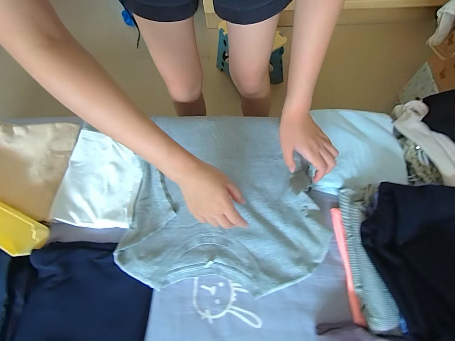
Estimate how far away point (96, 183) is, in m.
0.470
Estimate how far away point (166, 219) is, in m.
0.429
